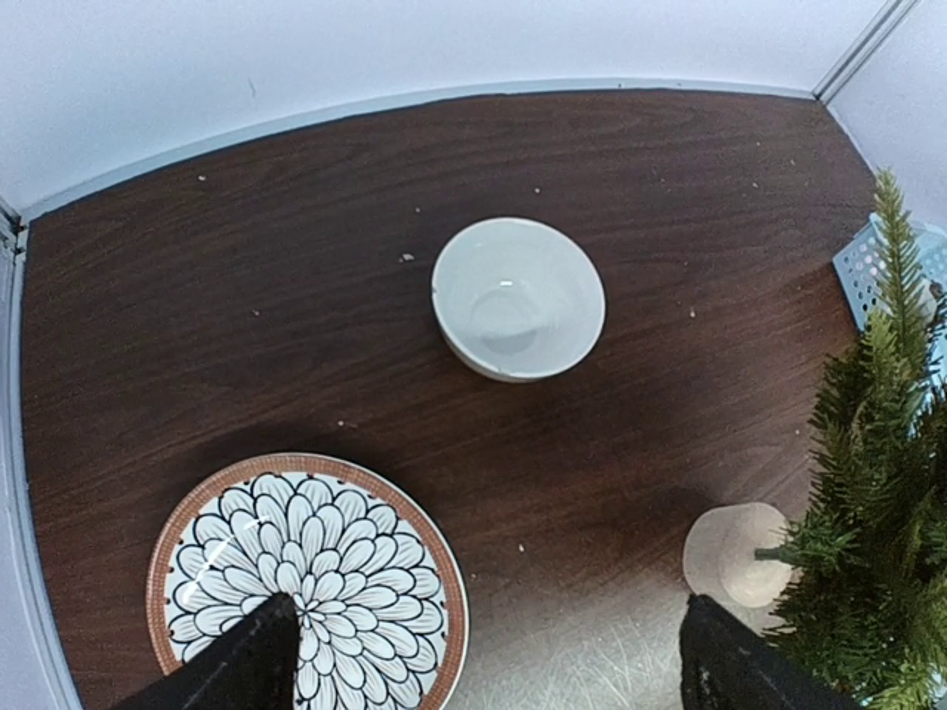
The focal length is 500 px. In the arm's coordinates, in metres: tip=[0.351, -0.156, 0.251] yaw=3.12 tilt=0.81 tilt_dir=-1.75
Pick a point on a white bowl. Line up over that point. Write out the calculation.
White bowl: pixel (518, 295)
Spot straight below the gripper: (435, 578)
Offset right in the image ≈ 0.055 m
Offset up in the image ≈ 0.203 m
Image right, in the arm's axes = (cos(yaw), sin(yaw)) = (cos(3.12), sin(3.12)) = (-1.000, 0.022)
Image up, in the arm's axes = (-sin(yaw), cos(yaw)) = (-0.022, -1.000)
Move = offset right × image right + offset up × image up = 0.055 × (-1.000, 0.022) + 0.203 × (-0.022, -1.000) = (-0.059, -0.202) m
Target = tip + move = (0.351, -0.156) + (-0.059, -0.202) = (0.292, -0.358) m
Distance to move = √((-0.059)² + (-0.202)²) = 0.210 m
Already lined up (within 0.02 m)? 0.210 ≥ 0.02, so no
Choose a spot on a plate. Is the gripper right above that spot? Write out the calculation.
Plate: pixel (307, 525)
Spot straight below the gripper: (435, 578)
Offset right in the image ≈ -0.085 m
Offset up in the image ≈ 0.028 m
Image right, in the arm's axes = (cos(yaw), sin(yaw)) = (cos(3.12), sin(3.12)) = (-1.000, 0.022)
Image up, in the arm's axes = (-sin(yaw), cos(yaw)) = (-0.022, -1.000)
Move = offset right × image right + offset up × image up = -0.085 × (-1.000, 0.022) + 0.028 × (-0.022, -1.000) = (0.084, -0.030) m
Target = tip + move = (0.351, -0.156) + (0.084, -0.030) = (0.435, -0.186) m
Distance to move = √(0.084² + (-0.030)²) = 0.089 m
Lined up (within 0.02 m)? 0.089 ≥ 0.02, so no
